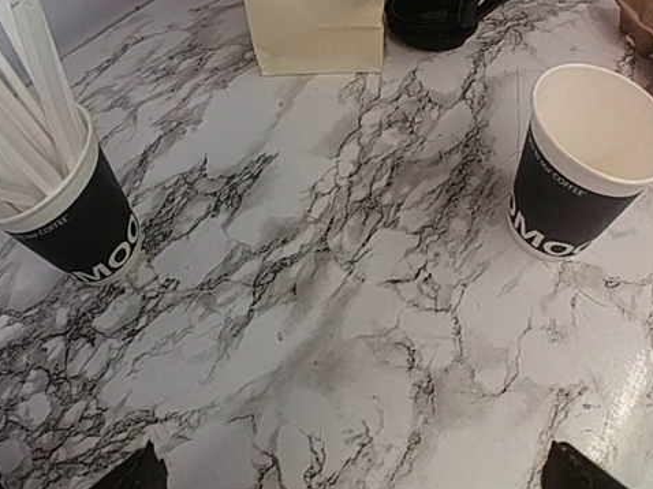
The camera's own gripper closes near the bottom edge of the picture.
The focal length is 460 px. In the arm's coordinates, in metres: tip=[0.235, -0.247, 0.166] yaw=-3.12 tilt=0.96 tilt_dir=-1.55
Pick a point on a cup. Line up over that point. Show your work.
Cup: at (600, 141)
Spot straight below the gripper: (357, 483)
Error right in the image: about 0.157 m
Error up in the image: about 0.180 m
Image right, in the arm's axes = (cos(yaw), sin(yaw)) = (cos(-3.12), sin(-3.12)) = (-1.000, -0.022)
Image up, in the arm's axes = (-sin(yaw), cos(yaw)) = (0.022, -1.000)
Move = error right * image right + error up * image up = 0.157 * (-1.000, -0.022) + 0.180 * (0.022, -1.000) = (-0.153, -0.183) m
Goal = tip + move = (0.235, -0.247) + (-0.153, -0.183) = (0.082, -0.430) m
Distance to move = sqrt((-0.153)^2 + (-0.183)^2) = 0.239 m
Lined up before the move (within 0.02 m)? 0.239 >= 0.02, so no
